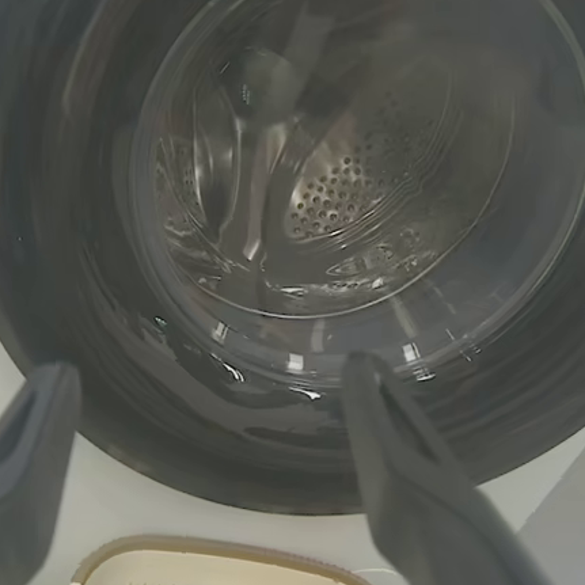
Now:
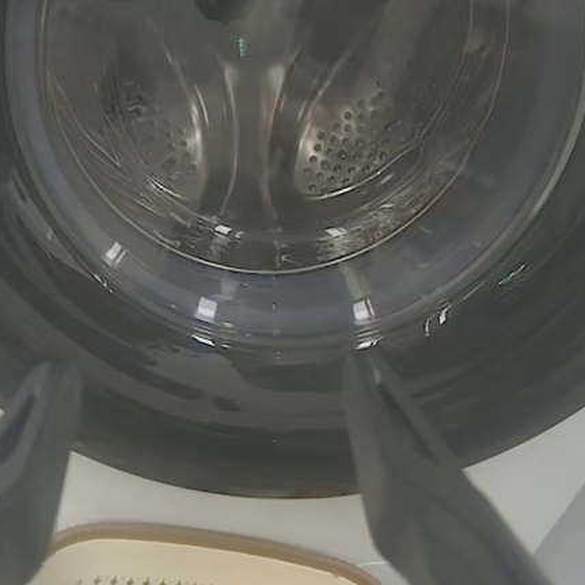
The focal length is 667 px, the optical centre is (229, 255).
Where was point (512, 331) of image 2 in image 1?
[511, 376]
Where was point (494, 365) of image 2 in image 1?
[495, 403]
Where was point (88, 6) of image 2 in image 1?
[199, 90]
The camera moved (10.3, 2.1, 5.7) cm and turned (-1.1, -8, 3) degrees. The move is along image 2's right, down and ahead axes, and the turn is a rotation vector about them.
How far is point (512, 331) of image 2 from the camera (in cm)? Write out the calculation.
Match in image 1: (511, 376)
Lens distortion: small
With the camera's turn undone = (511, 376) rotated by (1.1, 8, -3) degrees = (634, 353)
Disparity in x = 634 - 512 = 122 px
Pixels from centre = 634 - 229 = 405 px
Depth = (focal length * move right - pixels from centre * move ahead) / disparity = (667 * 10.3 - 405 * 5.7) / 122 = (6870.1 - 2308.5) / 122 = 4561.6 / 122 = 37.4 cm
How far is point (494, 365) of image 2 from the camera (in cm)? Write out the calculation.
Match in image 1: (495, 403)
Lens distortion: small
With the camera's turn undone = (495, 403) rotated by (1.1, 8, -3) degrees = (616, 382)
Disparity in x = 616 - 494 = 122 px
Pixels from centre = 616 - 229 = 387 px
Depth = (focal length * move right - pixels from centre * move ahead) / disparity = (667 * 10.3 - 387 * 5.7) / 122 = (6870.1 - 2205.9) / 122 = 4664.2 / 122 = 38.2 cm
